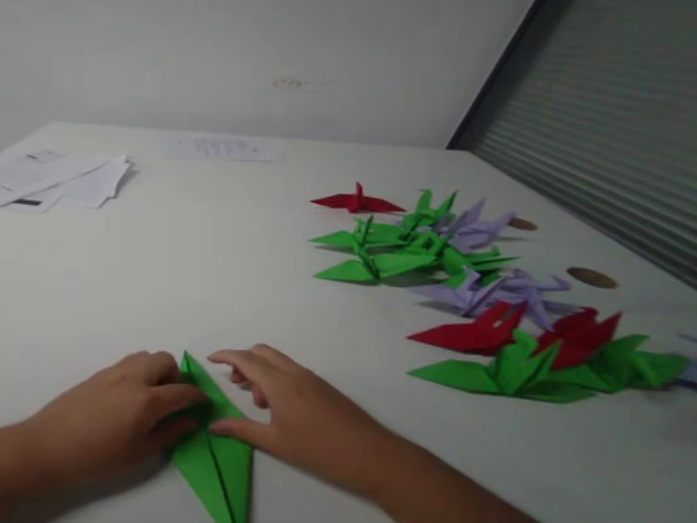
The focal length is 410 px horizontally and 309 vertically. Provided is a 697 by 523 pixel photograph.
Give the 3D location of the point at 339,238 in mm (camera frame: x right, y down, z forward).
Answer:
(-15, -45, 660)

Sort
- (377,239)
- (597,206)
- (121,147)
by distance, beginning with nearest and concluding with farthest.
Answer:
(377,239)
(121,147)
(597,206)

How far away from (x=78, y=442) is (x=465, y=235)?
670 mm

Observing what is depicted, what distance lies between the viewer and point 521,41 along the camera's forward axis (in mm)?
1149

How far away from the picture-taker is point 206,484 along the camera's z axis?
1.026ft

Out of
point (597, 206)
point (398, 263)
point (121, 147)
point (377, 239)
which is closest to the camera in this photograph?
point (398, 263)

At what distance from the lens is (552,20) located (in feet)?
3.524

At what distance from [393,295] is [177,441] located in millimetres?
341

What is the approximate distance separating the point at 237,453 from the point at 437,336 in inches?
10.75

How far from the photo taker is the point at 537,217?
3.266ft

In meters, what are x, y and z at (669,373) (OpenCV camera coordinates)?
(0.292, 0.139, 0.587)

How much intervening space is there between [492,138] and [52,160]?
42.39 inches

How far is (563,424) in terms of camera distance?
48.3 cm

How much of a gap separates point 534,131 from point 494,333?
786 mm

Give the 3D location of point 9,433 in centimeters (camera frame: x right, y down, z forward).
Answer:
(-21.3, 15.5, 23.0)

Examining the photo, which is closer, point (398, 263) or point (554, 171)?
point (398, 263)

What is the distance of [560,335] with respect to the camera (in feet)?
1.934

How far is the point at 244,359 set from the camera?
34.8 centimetres

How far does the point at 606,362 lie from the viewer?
22.58 inches

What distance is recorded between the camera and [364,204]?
0.773 meters

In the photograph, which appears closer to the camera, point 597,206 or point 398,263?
point 398,263

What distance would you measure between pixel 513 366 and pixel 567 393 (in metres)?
0.067
